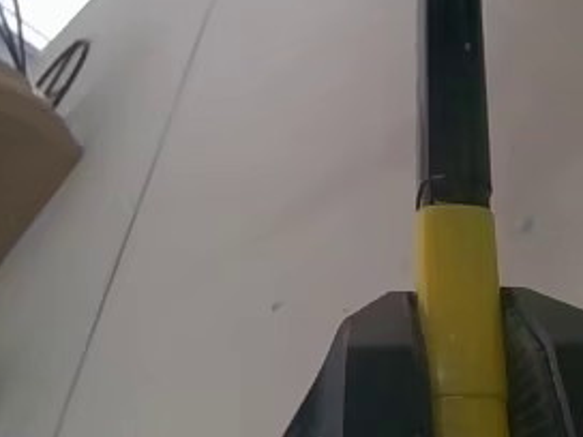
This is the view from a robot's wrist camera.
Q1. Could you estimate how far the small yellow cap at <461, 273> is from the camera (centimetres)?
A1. 9.5 centimetres.

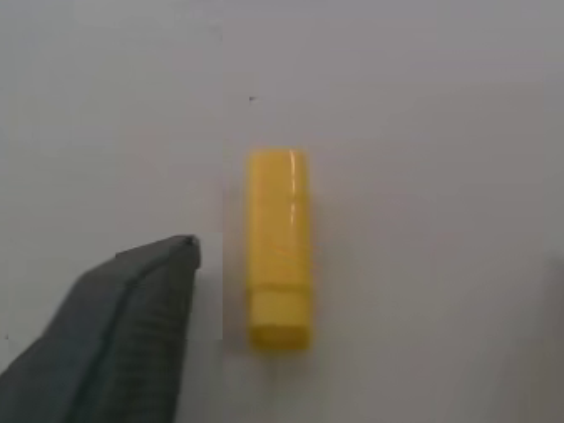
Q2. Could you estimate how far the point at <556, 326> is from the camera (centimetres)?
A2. 9.9 centimetres.

